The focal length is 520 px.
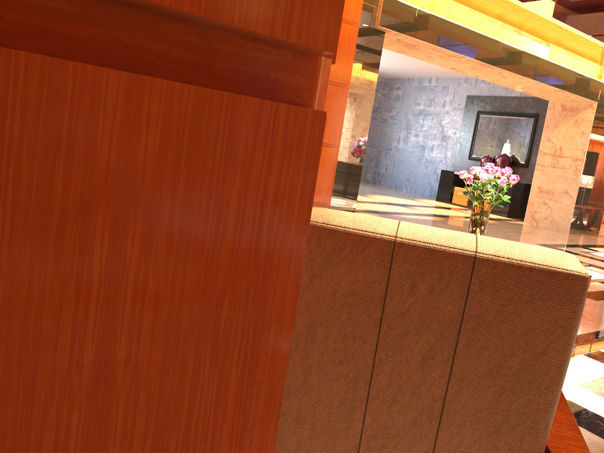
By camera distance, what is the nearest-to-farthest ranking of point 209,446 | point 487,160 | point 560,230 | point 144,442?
point 144,442 < point 209,446 < point 560,230 < point 487,160

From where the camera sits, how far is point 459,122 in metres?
14.7

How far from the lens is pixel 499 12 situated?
8.47m

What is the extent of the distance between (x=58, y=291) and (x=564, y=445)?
1.06 m

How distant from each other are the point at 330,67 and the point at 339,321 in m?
0.66

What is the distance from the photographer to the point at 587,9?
22.5ft

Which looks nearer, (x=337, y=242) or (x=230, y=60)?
(x=230, y=60)

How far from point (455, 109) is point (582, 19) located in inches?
302

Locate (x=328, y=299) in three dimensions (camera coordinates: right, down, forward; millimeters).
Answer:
(52, 186, 1032)

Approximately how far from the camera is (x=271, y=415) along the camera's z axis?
0.49 meters

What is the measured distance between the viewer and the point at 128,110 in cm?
36

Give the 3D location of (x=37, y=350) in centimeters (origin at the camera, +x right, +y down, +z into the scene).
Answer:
(-18, 10, 36)

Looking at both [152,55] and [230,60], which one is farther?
[230,60]

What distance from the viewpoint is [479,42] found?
8203mm

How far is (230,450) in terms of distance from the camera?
470 mm

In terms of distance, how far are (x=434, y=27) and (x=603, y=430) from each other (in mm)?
6354

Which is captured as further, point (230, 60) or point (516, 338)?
point (516, 338)

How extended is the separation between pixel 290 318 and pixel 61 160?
0.79 ft

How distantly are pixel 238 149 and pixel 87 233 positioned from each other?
13 centimetres

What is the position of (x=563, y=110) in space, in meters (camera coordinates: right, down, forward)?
(5.58, -2.03, 11.18)

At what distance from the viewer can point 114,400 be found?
40 cm

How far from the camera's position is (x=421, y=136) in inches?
620

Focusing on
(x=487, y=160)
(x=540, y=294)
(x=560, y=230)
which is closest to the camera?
(x=540, y=294)
